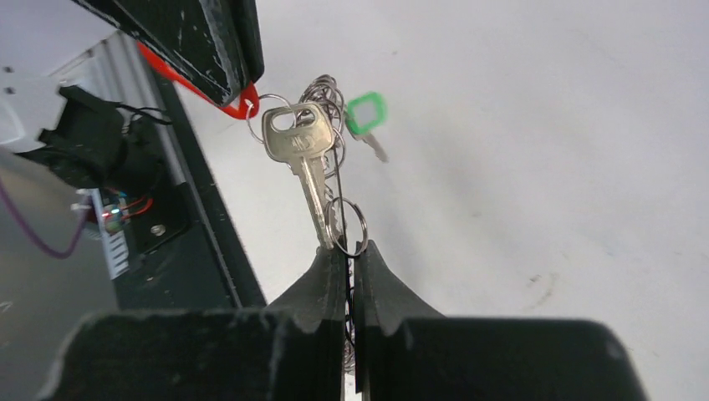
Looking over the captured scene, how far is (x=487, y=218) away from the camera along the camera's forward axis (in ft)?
1.155

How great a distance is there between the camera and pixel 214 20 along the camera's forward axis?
94 millimetres

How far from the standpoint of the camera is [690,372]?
27.8 cm

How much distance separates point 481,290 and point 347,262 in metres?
0.257

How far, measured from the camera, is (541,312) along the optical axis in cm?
31.4

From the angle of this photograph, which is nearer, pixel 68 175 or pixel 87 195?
pixel 68 175

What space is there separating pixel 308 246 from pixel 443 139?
7.29 inches

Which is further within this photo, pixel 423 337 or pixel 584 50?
pixel 584 50

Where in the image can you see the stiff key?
(303, 159)

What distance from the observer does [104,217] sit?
457 millimetres

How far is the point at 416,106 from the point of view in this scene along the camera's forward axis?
414 millimetres

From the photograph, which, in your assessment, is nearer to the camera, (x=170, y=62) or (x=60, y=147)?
(x=170, y=62)

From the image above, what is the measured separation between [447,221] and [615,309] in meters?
0.158

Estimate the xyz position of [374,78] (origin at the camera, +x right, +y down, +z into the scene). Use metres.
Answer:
(0.023, -0.154, 0.441)

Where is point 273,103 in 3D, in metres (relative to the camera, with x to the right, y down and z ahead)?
(-0.104, -0.129, 0.462)

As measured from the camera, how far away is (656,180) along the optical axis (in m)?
0.329

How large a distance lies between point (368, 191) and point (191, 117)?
0.918ft

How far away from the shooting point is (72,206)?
47.6 cm
